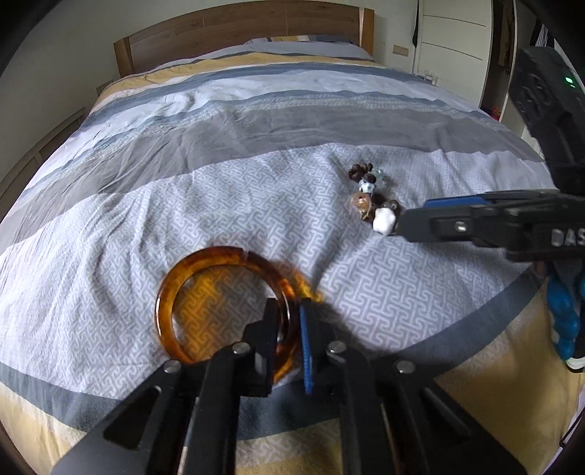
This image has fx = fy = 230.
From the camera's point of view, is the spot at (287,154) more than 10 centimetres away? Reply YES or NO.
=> YES
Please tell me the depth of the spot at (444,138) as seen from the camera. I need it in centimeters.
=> 24.4 centimetres
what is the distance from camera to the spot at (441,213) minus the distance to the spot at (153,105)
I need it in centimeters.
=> -35.3 centimetres
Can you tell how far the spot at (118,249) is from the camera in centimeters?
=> 12.3 centimetres
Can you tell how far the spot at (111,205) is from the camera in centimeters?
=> 15.5 centimetres
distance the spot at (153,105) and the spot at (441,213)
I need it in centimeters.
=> 68.6 centimetres
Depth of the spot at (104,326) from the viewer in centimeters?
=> 9.1 centimetres
